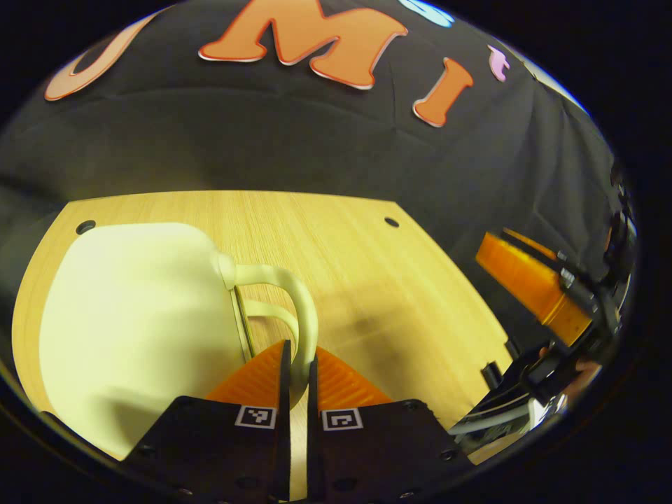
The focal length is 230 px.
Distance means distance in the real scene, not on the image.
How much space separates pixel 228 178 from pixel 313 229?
26.4cm

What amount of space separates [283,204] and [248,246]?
21.3cm

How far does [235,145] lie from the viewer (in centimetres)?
41.2

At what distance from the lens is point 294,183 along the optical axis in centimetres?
59.0

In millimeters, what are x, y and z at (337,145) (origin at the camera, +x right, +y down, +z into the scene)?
(13, -319, 532)

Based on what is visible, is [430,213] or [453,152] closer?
[453,152]

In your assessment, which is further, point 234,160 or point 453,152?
point 453,152

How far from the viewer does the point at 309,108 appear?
15.89 inches

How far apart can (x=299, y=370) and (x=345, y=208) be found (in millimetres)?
616

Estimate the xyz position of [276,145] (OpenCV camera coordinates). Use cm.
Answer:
(-13.0, -28.6, 46.1)

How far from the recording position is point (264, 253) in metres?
0.454

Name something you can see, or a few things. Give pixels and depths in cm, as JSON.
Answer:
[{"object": "bench", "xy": [343, 245], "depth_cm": 55.7}]

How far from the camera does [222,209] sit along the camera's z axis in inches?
19.48

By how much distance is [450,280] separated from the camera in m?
0.601

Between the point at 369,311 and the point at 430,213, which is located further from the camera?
the point at 430,213

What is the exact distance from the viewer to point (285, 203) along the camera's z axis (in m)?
0.615

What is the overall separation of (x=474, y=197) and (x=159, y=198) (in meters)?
0.942

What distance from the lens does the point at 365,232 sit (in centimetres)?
63.3
